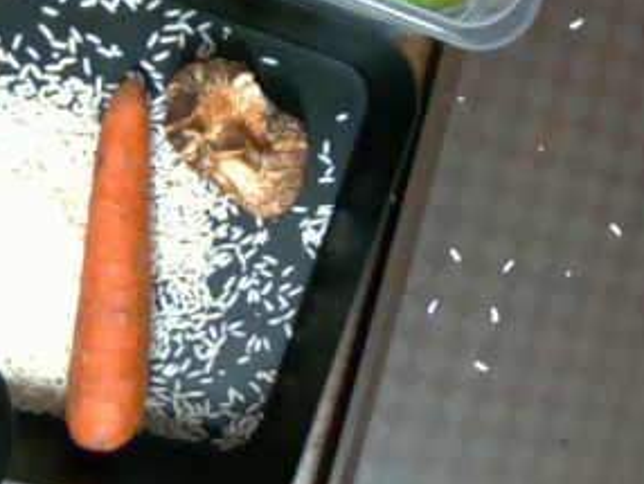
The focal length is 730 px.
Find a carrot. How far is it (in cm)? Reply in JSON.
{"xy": [115, 291], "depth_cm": 26.2}
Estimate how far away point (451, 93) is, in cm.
31.1
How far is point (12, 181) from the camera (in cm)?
27.4
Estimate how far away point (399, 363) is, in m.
0.310
